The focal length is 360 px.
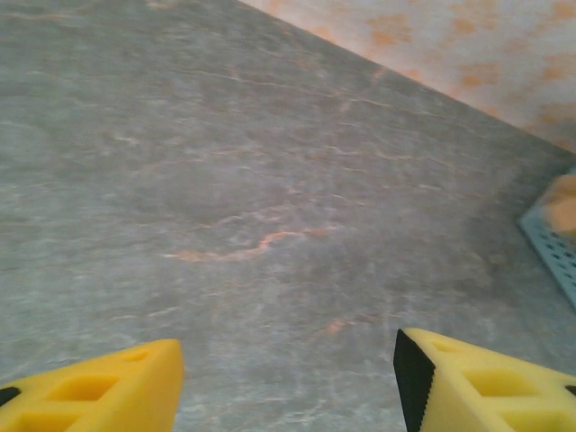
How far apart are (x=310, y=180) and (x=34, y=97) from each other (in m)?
0.280

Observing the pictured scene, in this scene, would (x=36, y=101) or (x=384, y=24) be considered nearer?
(x=36, y=101)

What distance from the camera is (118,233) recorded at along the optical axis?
322mm

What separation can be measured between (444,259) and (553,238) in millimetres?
151

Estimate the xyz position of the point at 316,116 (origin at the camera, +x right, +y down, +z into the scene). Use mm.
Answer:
(39, -119, 420)

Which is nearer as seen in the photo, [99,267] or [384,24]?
[99,267]

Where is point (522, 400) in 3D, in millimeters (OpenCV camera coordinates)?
(42, 32, 61)

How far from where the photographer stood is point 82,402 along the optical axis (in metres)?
0.064

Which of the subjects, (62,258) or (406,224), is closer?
(62,258)

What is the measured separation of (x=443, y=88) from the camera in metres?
0.496

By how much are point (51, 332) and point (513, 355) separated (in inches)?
19.63

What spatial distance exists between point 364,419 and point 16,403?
35.9 centimetres

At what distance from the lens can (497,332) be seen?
1.410 feet

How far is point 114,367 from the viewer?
0.251ft

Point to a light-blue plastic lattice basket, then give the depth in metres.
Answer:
(551, 247), 0.456 metres

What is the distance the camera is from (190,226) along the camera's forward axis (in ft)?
1.127

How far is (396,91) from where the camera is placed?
47.0 centimetres

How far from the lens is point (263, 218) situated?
369 mm
